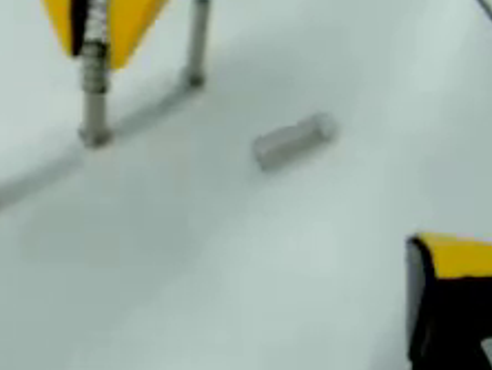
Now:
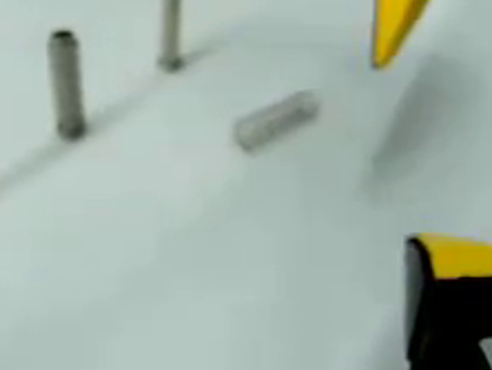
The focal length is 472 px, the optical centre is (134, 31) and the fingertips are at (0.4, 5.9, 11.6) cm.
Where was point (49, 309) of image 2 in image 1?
[70, 312]
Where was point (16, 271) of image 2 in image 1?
[39, 273]
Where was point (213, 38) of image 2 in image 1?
[238, 57]
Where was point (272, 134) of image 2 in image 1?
[290, 154]
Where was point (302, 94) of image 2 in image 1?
[321, 115]
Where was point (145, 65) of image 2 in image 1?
[169, 78]
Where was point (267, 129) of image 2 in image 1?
[285, 149]
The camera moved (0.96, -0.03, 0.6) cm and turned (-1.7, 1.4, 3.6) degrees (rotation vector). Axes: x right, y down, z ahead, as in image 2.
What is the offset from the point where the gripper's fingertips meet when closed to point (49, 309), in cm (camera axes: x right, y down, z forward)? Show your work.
Same point in image 1: (70, 312)
Lens distortion: too large to triangulate
Depth by eye ≈ 14.9 cm
Right of the camera ≈ -3.1 cm
Down from the camera ≈ 10.2 cm
From the fingertips = (right, down, depth) - fingertips = (-3.1, 10.2, 14.9) - (0.4, 5.9, 11.6) = (-3.5, 4.3, 3.3) cm
Would closing now pinch that exact spot? no
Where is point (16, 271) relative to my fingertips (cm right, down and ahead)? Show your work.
Same point in image 1: (39, 273)
Lens distortion: too large to triangulate
Depth by eye ≈ 16.4 cm
Right of the camera ≈ -4.6 cm
Down from the camera ≈ 9.4 cm
From the fingertips = (right, down, depth) - fingertips = (-4.6, 9.4, 16.4) - (0.4, 5.9, 11.6) = (-5.0, 3.5, 4.8) cm
Would closing now pinch that exact spot? no
